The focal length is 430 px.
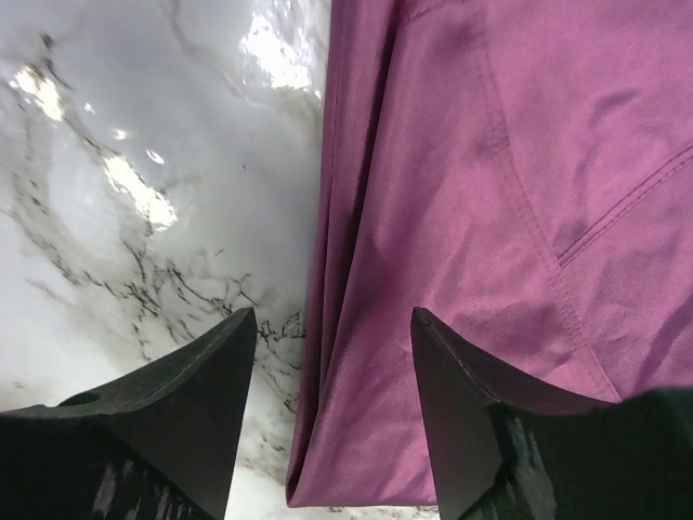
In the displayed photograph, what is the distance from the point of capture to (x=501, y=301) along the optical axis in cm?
18.1

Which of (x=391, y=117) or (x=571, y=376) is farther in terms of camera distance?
(x=571, y=376)

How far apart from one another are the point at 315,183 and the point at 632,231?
0.139m

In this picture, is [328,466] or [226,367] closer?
[226,367]

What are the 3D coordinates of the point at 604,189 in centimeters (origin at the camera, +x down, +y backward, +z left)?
(-3.0, -17.4, -10.5)

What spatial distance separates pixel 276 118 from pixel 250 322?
0.226 feet

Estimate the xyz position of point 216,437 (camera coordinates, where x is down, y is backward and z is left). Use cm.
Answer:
(4.3, -10.3, 3.3)

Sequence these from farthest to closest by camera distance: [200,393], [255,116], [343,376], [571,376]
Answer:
[571,376] > [343,376] > [255,116] > [200,393]

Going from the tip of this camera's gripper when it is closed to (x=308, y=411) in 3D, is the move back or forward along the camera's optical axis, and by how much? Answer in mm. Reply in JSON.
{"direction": "forward", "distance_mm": 27}

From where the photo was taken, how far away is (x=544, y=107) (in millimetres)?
159

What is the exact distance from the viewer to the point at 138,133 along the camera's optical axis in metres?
0.137

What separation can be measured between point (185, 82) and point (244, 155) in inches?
1.12

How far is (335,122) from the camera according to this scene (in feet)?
0.481

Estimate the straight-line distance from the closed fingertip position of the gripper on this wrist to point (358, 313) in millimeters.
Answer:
19

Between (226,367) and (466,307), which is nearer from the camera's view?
(226,367)

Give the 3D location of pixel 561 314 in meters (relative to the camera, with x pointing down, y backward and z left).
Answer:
(0.023, -0.189, -0.095)

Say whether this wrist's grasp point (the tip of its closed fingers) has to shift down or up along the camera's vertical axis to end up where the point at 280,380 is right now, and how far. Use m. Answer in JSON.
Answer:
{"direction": "down", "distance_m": 0.029}

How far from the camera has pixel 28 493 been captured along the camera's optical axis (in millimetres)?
49

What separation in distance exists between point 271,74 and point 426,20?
55mm

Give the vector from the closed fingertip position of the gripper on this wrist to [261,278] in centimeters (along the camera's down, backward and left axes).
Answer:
(-1.3, -1.1, 2.7)

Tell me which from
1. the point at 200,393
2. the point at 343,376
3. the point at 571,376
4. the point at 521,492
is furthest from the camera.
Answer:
the point at 571,376

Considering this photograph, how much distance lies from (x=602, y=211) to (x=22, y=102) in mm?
214

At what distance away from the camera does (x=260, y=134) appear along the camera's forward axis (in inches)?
5.68

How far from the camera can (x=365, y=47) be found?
141mm

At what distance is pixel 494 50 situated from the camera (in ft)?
0.488

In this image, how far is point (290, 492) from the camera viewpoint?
18.5cm

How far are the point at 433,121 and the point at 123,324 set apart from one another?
0.444ft
